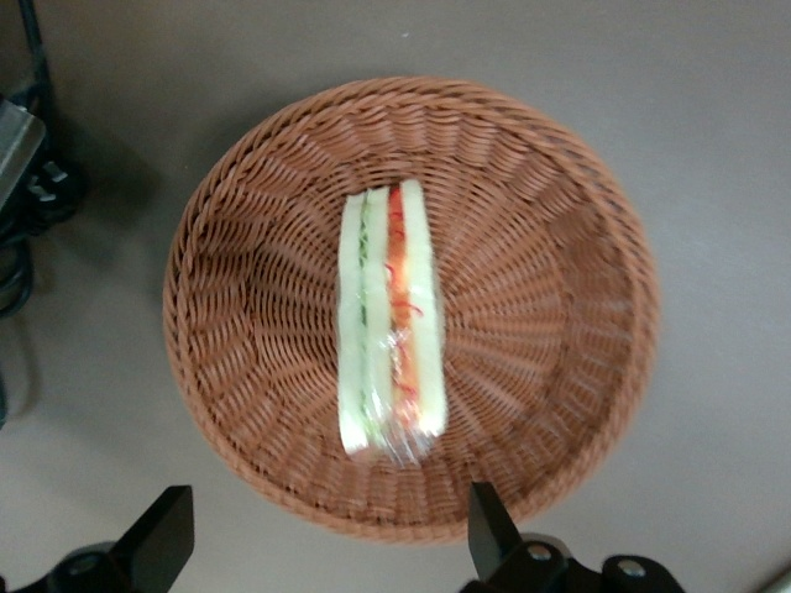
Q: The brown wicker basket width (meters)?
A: 0.288
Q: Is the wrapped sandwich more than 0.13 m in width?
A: No
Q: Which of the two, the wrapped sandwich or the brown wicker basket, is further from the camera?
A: brown wicker basket
